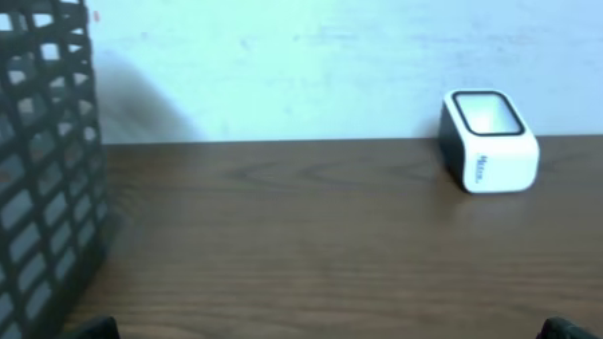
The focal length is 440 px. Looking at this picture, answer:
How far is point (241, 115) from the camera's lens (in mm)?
585

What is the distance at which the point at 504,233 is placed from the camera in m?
0.425

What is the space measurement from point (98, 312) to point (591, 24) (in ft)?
2.164

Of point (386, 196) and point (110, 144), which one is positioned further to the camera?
point (110, 144)

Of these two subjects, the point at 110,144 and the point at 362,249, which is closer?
the point at 362,249

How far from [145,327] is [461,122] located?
376 millimetres

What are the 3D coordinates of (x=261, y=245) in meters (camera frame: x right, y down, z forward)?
(-0.036, 0.072, 0.409)

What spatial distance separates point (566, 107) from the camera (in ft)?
2.023

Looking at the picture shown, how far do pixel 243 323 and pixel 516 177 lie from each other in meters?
0.337

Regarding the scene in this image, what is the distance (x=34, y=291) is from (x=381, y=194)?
33.9 cm

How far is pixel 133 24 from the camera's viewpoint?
520mm

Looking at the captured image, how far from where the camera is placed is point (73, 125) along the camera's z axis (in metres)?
0.309

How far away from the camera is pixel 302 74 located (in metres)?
0.564

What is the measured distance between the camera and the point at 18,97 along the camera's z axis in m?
0.244

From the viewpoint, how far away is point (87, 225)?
1.139 ft

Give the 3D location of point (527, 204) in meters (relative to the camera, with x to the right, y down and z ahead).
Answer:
(0.255, 0.039, 0.474)

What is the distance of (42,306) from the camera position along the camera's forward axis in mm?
287

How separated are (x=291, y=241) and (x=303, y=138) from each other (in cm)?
22.3

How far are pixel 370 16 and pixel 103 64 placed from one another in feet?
1.072

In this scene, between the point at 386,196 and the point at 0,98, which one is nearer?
the point at 0,98

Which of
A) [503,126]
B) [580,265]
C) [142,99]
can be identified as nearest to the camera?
[580,265]

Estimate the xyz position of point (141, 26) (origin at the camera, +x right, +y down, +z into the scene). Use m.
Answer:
(-0.185, -0.166, 0.522)

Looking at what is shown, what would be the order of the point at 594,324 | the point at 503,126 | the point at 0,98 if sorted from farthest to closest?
the point at 503,126 → the point at 594,324 → the point at 0,98
